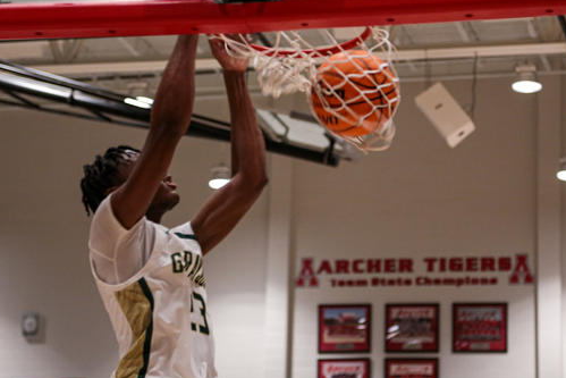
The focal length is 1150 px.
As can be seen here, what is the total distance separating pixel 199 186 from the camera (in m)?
17.0

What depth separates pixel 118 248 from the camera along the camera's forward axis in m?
3.60

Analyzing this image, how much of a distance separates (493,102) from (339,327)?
3833 mm

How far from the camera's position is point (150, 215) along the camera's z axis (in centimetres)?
396

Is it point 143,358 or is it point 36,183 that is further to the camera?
point 36,183

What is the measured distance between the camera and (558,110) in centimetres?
1570

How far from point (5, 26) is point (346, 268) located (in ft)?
42.3

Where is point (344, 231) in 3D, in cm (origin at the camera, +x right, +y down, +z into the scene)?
(88, 60, 1645)

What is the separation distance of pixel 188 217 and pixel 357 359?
10.8 feet

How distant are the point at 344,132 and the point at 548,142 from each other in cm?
1184

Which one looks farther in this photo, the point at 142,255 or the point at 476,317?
the point at 476,317

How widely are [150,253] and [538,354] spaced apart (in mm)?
12409

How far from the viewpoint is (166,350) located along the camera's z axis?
11.9ft

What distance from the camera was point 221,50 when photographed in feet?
13.0

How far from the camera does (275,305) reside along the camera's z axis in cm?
1627

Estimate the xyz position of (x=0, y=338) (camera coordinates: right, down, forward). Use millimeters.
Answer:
(-4253, 2254, 17417)

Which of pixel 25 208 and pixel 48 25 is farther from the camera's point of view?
pixel 25 208

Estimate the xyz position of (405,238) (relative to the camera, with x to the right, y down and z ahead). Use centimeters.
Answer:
(173, 70, 1615)

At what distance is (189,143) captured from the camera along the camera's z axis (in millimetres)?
17212

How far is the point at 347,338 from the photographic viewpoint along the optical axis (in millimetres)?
16039

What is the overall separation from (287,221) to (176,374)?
12923 mm
